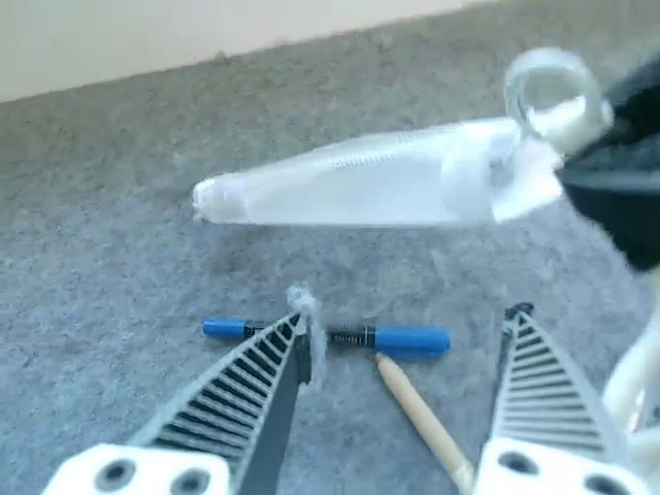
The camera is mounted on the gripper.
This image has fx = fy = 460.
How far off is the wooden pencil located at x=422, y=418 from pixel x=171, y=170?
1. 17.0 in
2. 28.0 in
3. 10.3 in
3.
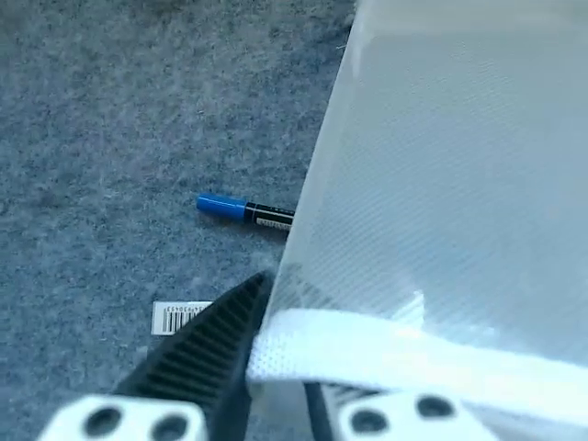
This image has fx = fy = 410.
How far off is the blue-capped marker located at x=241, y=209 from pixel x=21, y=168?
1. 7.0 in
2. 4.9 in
2.
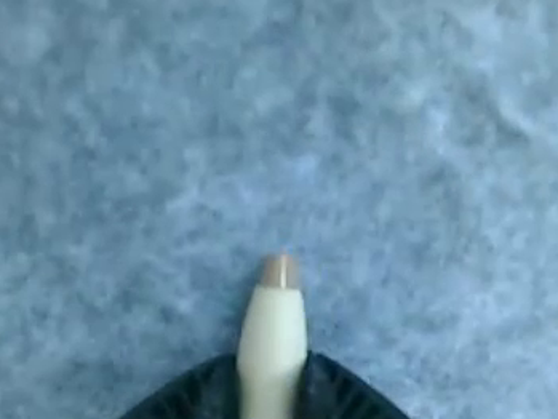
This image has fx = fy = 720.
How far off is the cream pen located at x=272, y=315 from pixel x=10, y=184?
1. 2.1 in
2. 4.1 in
1.
